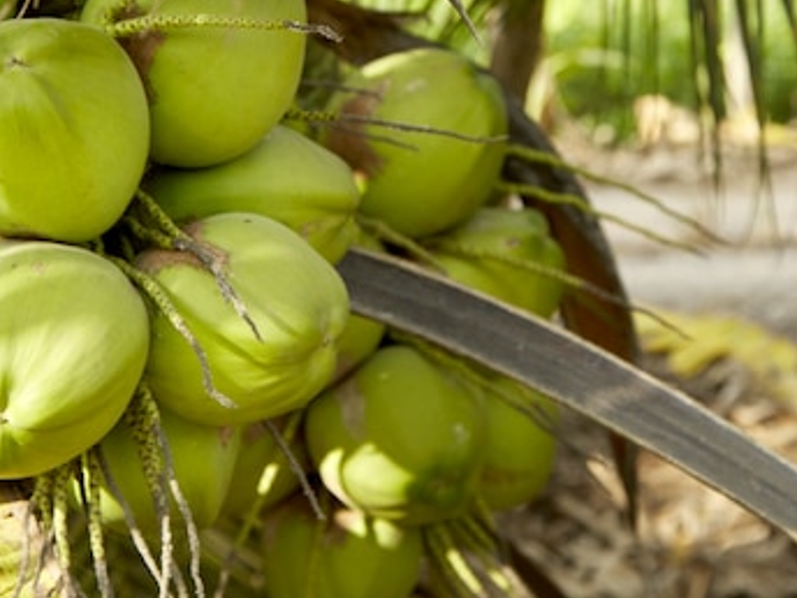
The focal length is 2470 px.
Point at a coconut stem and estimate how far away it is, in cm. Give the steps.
Position in the image: (216, 22)
Edges: (110, 24), (337, 31)
Apparent span = sqrt((337 - 110)^2 + (31 - 24)^2) = 227 px
True span: about 18.3 cm
Depth = focal length * true span / apparent span = 2470 * 18.3 / 227 = 199.1 cm
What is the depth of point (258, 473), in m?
2.41
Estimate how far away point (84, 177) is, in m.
1.93
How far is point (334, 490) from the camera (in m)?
2.44
